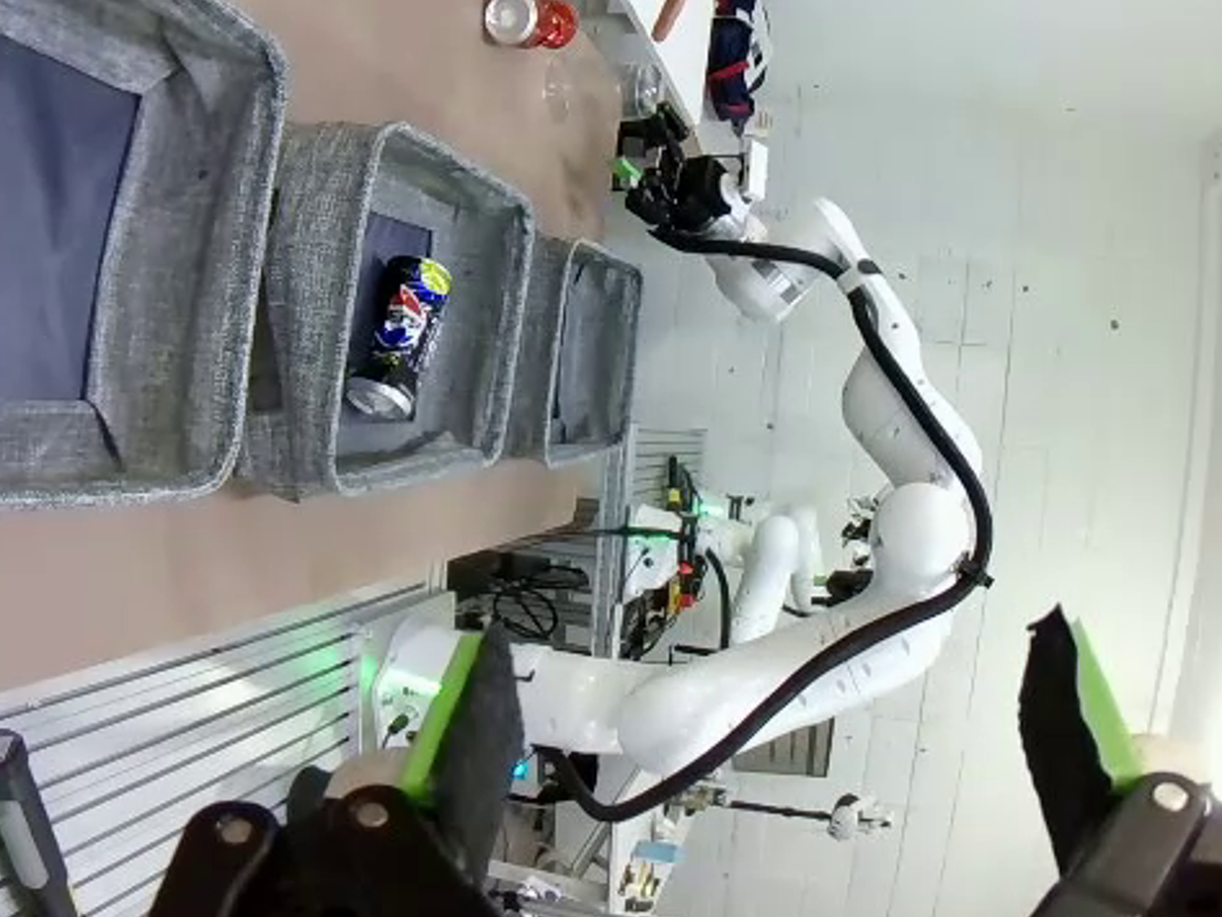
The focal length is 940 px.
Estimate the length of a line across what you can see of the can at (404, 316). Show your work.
Physical span ≈ 12.0 cm
Edges: (374, 416), (423, 258)
Span in the image = sqrt((423 - 374)^2 + (416 - 258)^2) = 165 px
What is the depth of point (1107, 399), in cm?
342.6
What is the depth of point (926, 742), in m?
3.42
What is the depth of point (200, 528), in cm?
49.0
